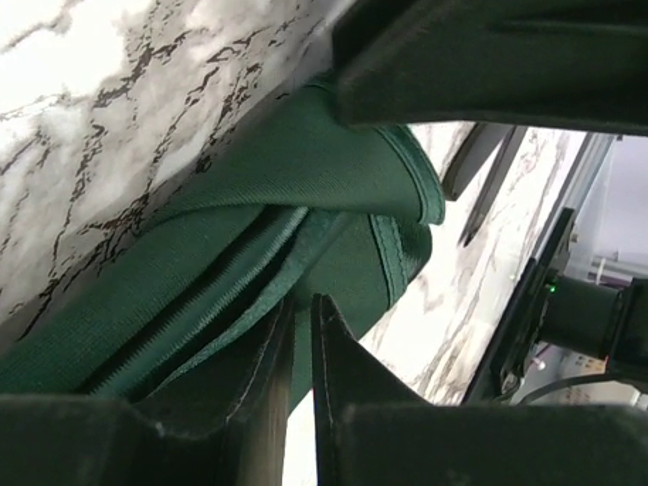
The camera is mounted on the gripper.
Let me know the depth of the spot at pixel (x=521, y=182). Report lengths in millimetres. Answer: 361 millimetres
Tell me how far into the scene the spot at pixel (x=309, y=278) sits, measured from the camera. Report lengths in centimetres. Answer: 14.5 centimetres
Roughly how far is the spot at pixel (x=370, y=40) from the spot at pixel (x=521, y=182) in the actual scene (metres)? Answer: 0.262 metres
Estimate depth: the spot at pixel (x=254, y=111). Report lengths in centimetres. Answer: 13.1 centimetres
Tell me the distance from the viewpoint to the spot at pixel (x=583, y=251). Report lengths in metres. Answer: 0.687 metres
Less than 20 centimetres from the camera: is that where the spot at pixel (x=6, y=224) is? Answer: Yes
